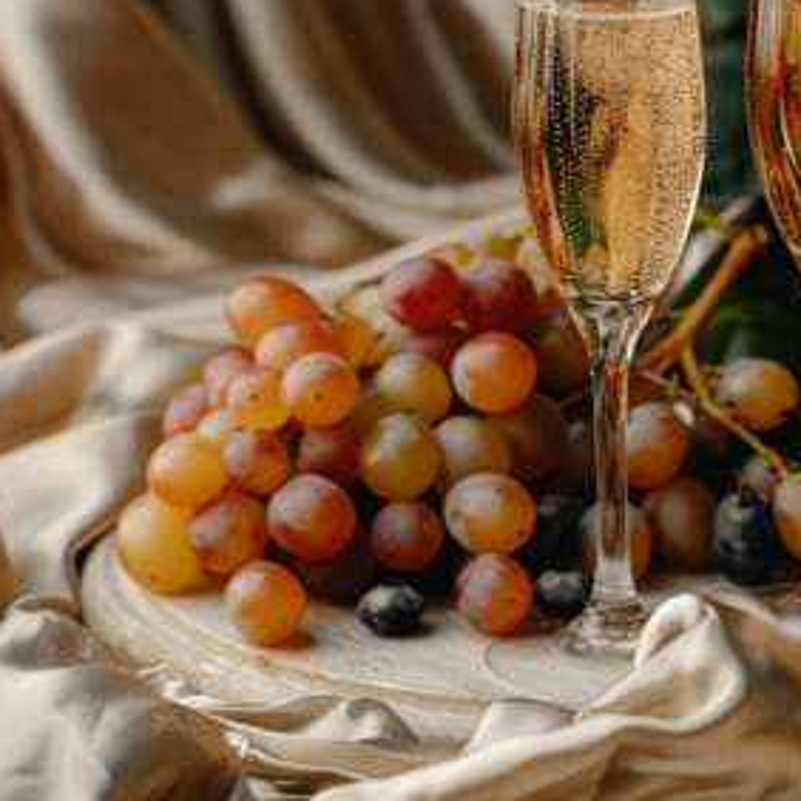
| lens-to-dark purple grape at column 745, row 538 distance | 1.138 metres |
| the spot at pixel column 205, row 614 camera depth | 1.147 metres |
| the glass stem at column 612, row 470 camera distance | 1.090 metres |
| 3D distance between the glass stem at column 612, row 470 and the bunch of grapes at column 467, row 458 | 0.074 metres |
